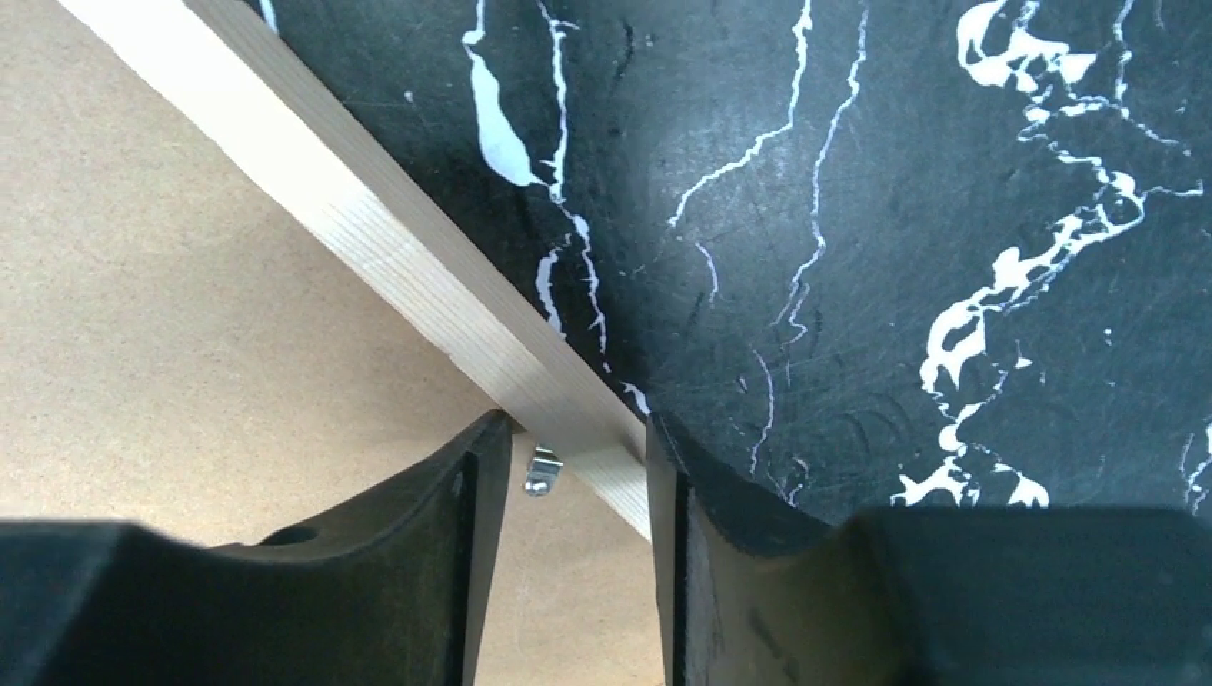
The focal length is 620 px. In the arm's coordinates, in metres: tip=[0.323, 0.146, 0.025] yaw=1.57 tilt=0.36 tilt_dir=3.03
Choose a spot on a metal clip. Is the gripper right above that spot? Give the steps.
Metal clip: pixel (545, 463)
Where the gripper would land: (574, 422)
Gap right in the picture ≈ -0.008 m
Gap up in the picture ≈ -0.015 m
Picture right, in the arm's axes = (cos(yaw), sin(yaw)) = (cos(1.57), sin(1.57)) = (0.001, 1.000)
Picture up, in the arm's axes = (-sin(yaw), cos(yaw)) = (-1.000, 0.001)
Move = gap right × picture right + gap up × picture up = -0.008 × (0.001, 1.000) + (-0.015) × (-1.000, 0.001) = (0.015, -0.008) m
Goal = tip + move = (0.323, 0.146) + (0.015, -0.008) = (0.338, 0.138) m
Length of the move = √(0.015² + (-0.008)²) = 0.017 m
Lined up (within 0.02 m)? 0.017 < 0.02, so yes
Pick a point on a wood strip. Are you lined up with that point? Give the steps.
Wood strip: pixel (199, 46)
Where the gripper would land: (574, 422)
Gap right in the picture ≈ -0.059 m
Gap up in the picture ≈ 0.082 m
Picture right, in the arm's axes = (cos(yaw), sin(yaw)) = (cos(1.57), sin(1.57)) = (0.001, 1.000)
Picture up, in the arm's axes = (-sin(yaw), cos(yaw)) = (-1.000, 0.001)
Move = gap right × picture right + gap up × picture up = -0.059 × (0.001, 1.000) + 0.082 × (-1.000, 0.001) = (-0.082, -0.059) m
Goal = tip + move = (0.323, 0.146) + (-0.082, -0.059) = (0.241, 0.087) m
Length of the move = √((-0.082)² + (-0.059)²) = 0.101 m
Lined up (within 0.02 m)? 0.101 ≥ 0.02, so no
